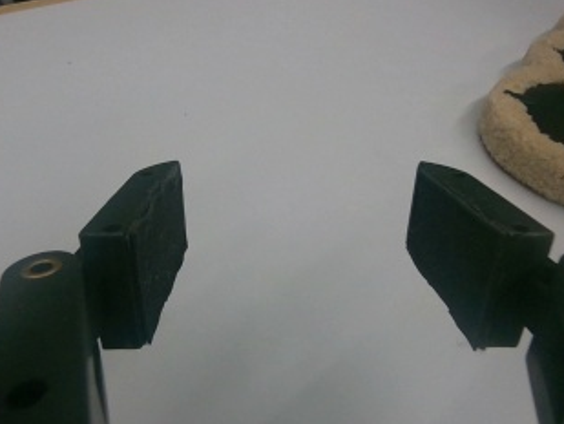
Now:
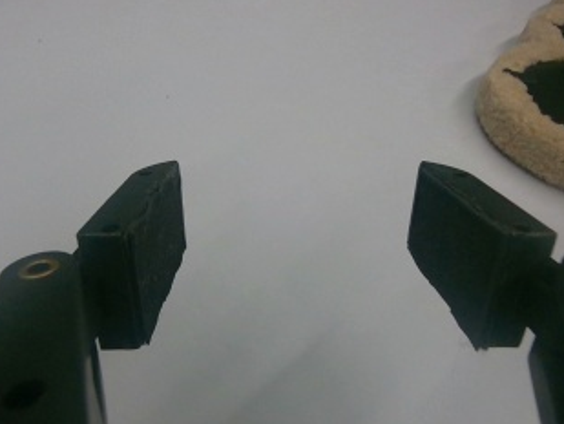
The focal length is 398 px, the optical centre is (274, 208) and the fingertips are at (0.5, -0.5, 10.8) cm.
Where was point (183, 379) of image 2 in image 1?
[184, 383]
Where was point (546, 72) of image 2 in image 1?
[546, 93]
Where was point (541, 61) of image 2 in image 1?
[541, 83]
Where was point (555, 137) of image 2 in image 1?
[553, 155]
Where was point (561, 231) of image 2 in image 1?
[558, 232]
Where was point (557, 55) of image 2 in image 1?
[557, 78]
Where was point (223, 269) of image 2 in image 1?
[227, 275]
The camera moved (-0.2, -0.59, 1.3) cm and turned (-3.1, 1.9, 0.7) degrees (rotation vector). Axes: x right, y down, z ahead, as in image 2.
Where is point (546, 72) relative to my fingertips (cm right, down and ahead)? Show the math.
Same point in image 1: (546, 93)
Lens distortion: small
Corrected for the turn = (546, 93) rotated by (3.1, -1.9, -0.7) degrees = (530, 69)
Shift in x = 530 − 546 = -16 px
Pixels from centre = 530 − 274 = 256 px
Depth = (focal length × move right − pixels from centre × move ahead) / shift = (398 × (-0.2) − 256 × 1.3) / (-16) = (-79.6 − 332.8) / (-16) = -412.4 / (-16) = 25.8 cm
Right of the camera ≈ 17.9 cm
Down from the camera ≈ -9.0 cm
Offset = (right, down, depth) − fingertips = (17.9, -9.0, 25.8) − (0.5, -0.5, 10.8) = (17.4, -8.5, 15.0) cm
Would closing now pinch that exact spot? no
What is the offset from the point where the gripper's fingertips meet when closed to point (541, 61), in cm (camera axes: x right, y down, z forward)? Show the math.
Same point in image 1: (541, 83)
Lens distortion: small, but the point shifts too little to triangulate reliably
Depth by eye ≈ 26.3 cm
Right of the camera ≈ 17.9 cm
Down from the camera ≈ -9.9 cm
Offset = (right, down, depth) − fingertips = (17.9, -9.9, 26.3) − (0.5, -0.5, 10.8) = (17.4, -9.4, 15.5) cm
Would closing now pinch that exact spot? no
